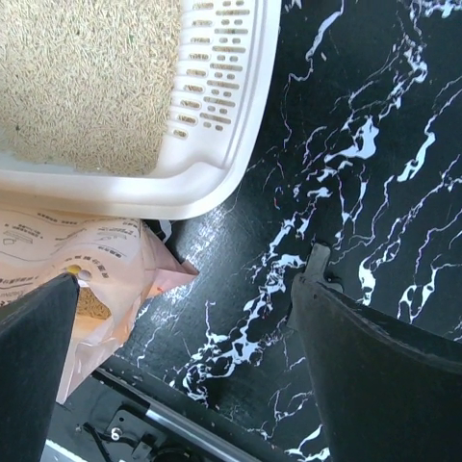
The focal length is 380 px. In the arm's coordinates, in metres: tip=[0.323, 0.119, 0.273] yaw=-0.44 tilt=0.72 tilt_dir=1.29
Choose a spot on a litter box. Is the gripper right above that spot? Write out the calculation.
Litter box: pixel (228, 36)
Where the gripper would land: (224, 215)
Offset right in the picture ≈ 0.008 m
Offset up in the picture ≈ 0.147 m
Picture right, in the arm's axes = (cos(yaw), sin(yaw)) = (cos(-0.44), sin(-0.44)) = (0.905, -0.426)
Picture up, in the arm's axes = (-sin(yaw), cos(yaw)) = (0.426, 0.905)
Move = offset right × picture right + offset up × picture up = 0.008 × (0.905, -0.426) + 0.147 × (0.426, 0.905) = (0.070, 0.130) m
Target = tip + move = (0.323, 0.119) + (0.070, 0.130) = (0.393, 0.249) m
Length of the move = √(0.070² + 0.130²) = 0.148 m
Lined up (within 0.02 m)? 0.148 ≥ 0.02, so no
